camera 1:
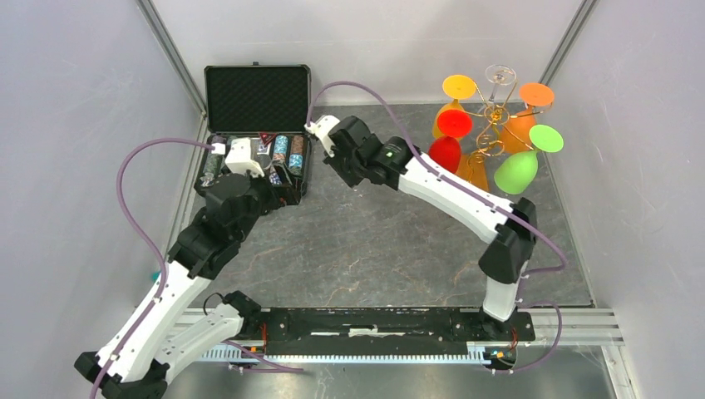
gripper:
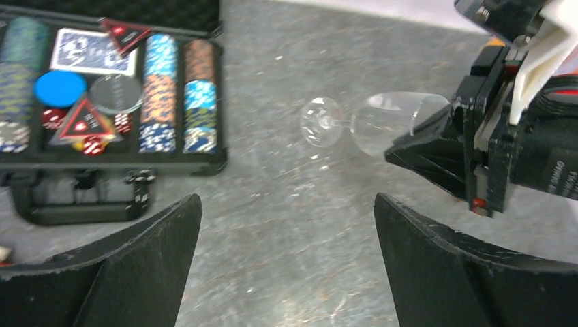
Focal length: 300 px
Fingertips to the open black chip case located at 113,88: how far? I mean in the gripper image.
It's 33.7 cm.
